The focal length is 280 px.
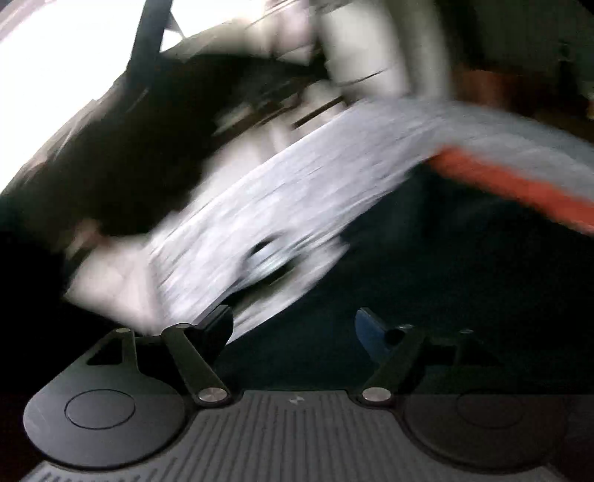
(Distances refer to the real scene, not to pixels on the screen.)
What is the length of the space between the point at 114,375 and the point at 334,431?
0.190 ft

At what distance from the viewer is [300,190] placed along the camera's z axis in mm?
390

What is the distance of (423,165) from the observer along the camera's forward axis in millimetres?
334

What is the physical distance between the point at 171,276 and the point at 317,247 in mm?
211

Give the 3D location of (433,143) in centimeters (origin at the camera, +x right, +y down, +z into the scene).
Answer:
(20.7, -16.6, 36.3)

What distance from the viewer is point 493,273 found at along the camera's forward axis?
19.9 cm

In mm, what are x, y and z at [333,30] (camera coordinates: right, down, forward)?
(154, -948, 896)

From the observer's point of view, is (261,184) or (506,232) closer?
(506,232)

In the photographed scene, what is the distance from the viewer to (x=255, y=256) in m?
0.325

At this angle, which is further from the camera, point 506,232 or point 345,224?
point 345,224

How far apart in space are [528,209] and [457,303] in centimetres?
15.3

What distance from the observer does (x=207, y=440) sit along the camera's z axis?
4.2 cm

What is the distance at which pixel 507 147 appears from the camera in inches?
11.82

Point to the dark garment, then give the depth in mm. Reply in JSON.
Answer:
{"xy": [427, 278], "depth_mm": 224}

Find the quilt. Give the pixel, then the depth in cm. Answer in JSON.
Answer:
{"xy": [297, 178], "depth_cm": 41.6}

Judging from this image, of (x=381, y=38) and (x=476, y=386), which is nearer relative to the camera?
(x=476, y=386)

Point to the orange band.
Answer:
(512, 185)

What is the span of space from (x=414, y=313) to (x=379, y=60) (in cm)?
105.6

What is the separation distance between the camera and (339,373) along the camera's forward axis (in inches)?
7.73

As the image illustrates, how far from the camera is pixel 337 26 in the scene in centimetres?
86.5
